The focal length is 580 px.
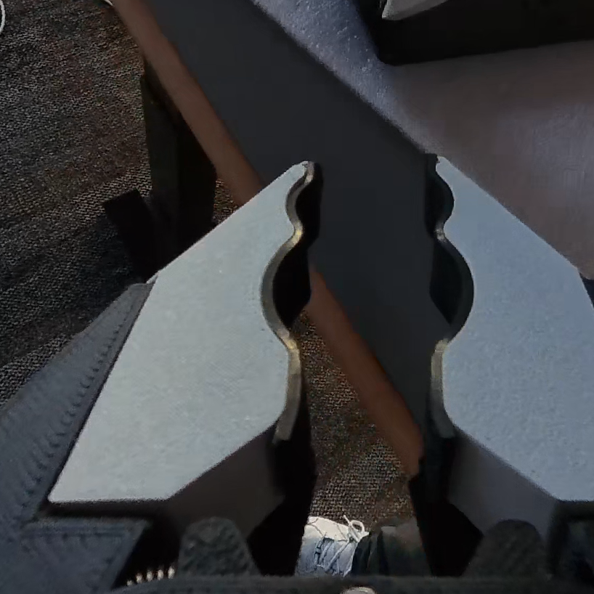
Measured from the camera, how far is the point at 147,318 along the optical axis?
3.66 inches

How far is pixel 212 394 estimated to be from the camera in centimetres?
8.1

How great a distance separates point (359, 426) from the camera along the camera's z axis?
1.216 m

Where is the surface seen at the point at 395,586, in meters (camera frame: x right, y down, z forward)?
(0.009, 0.026, 0.056)

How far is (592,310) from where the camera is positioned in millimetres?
84

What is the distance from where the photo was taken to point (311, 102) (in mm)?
171

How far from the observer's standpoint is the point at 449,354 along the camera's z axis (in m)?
0.081

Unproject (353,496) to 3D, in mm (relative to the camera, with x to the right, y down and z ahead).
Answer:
(119, 371, 1177)

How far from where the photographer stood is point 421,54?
0.170m

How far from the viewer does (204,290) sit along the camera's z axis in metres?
0.097

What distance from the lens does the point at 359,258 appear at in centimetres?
15.9
